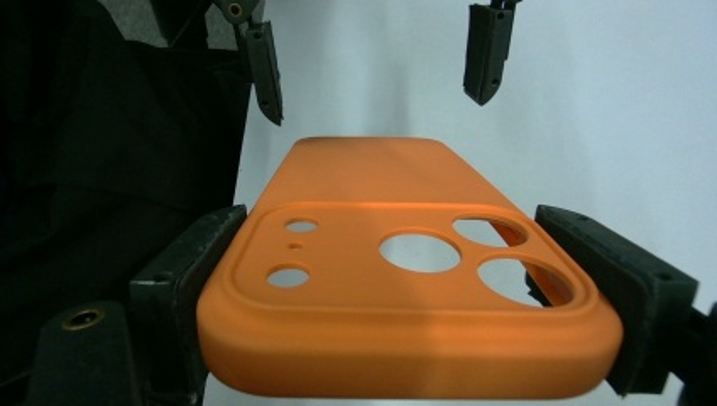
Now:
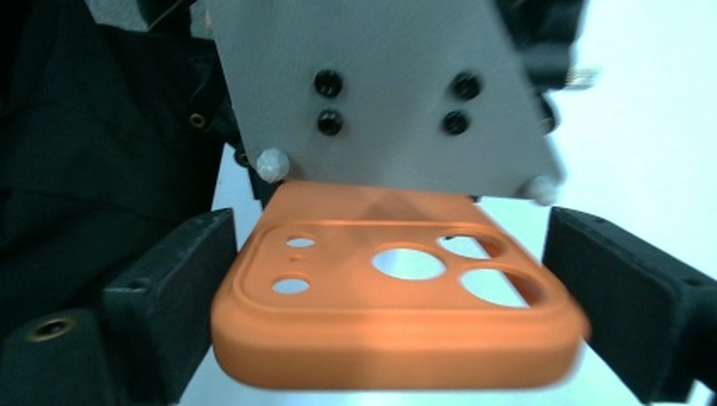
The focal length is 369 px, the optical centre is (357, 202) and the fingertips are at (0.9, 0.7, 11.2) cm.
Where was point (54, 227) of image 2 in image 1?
[93, 220]
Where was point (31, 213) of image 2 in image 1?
[73, 207]
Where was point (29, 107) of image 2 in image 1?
[68, 111]
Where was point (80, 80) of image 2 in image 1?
[111, 87]
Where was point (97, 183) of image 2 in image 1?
[129, 178]
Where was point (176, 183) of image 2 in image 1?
[200, 176]
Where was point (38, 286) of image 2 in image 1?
[80, 276]
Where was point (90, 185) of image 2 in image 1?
[123, 180]
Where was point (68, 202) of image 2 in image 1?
[105, 196]
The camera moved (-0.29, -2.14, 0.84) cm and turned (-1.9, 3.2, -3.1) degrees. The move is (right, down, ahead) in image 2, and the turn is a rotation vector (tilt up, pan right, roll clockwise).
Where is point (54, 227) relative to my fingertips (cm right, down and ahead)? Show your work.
In image 1: (93, 220)
Lens distortion: small
Without the rotation = (93, 220) rotated by (1.9, -3.2, 3.1) degrees = (60, 193)
Shift in y = 193 - 227 = -34 px
Pixels from centre = 193 - 202 = -9 px
Depth = (focal length * move down - pixels from centre * move ahead) / shift = (369 * (-2.14) - (-9) * 0.84) / (-34) = (-789.66 - (-7.56)) / (-34) = -782.1 / (-34) = 23.0 cm
Right of the camera ~ -19.1 cm
Down from the camera ~ 1.6 cm
Offset = (right, down, depth) - fingertips = (-19.1, 1.6, 23.0) - (0.9, 0.7, 11.2) = (-20.0, 0.9, 11.8) cm
Between the fingers? no
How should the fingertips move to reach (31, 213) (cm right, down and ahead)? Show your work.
In image 1: (73, 207)
Lens distortion: small
Without the rotation = (73, 207) rotated by (1.9, -3.2, 3.1) degrees = (39, 178)
Shift in y = 178 - 213 = -35 px
Pixels from centre = 178 - 202 = -24 px
Depth = (focal length * move down - pixels from centre * move ahead) / shift = (369 * (-2.14) - (-24) * 0.84) / (-35) = (-789.66 - (-20.16)) / (-35) = -769.5 / (-35) = 22.0 cm
Right of the camera ~ -19.7 cm
Down from the camera ~ 0.7 cm
Offset = (right, down, depth) - fingertips = (-19.7, 0.7, 22.0) - (0.9, 0.7, 11.2) = (-20.6, 0.0, 10.8) cm
Between the fingers? no
